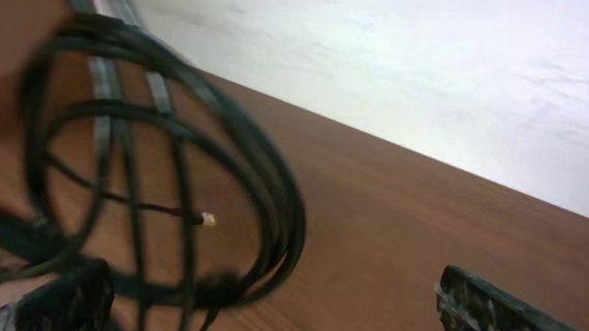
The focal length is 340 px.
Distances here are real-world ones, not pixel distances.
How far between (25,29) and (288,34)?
67.5 centimetres

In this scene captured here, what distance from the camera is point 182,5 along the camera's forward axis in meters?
0.736

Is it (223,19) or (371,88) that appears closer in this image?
(371,88)

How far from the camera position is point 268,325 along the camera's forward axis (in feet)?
1.276

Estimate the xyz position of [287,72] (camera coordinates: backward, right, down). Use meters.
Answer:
(-0.681, -0.014, -0.189)

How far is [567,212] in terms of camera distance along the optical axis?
20.96 inches

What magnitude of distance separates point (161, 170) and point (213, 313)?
273 mm

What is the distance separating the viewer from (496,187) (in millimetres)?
567

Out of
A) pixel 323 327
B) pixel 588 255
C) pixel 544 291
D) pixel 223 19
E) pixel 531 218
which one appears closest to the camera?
pixel 323 327

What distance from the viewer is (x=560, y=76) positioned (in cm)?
44.2

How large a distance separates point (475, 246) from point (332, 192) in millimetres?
216

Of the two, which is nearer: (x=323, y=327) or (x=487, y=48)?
(x=323, y=327)

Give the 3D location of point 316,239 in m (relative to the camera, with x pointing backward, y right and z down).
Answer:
(-0.477, 0.031, 0.105)

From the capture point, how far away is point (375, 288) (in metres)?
0.429

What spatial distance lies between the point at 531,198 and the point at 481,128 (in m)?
0.142

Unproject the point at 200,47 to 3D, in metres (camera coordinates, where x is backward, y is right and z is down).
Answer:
(-0.778, -0.222, -0.279)

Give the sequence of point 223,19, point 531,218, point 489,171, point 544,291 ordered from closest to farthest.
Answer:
point 544,291
point 531,218
point 489,171
point 223,19

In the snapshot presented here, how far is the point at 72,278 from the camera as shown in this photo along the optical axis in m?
0.077

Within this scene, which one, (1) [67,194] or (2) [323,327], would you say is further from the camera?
(1) [67,194]

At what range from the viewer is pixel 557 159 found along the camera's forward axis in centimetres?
50.2

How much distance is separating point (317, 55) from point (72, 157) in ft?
1.581

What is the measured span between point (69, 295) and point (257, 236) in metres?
0.411

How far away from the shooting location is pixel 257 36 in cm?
67.1
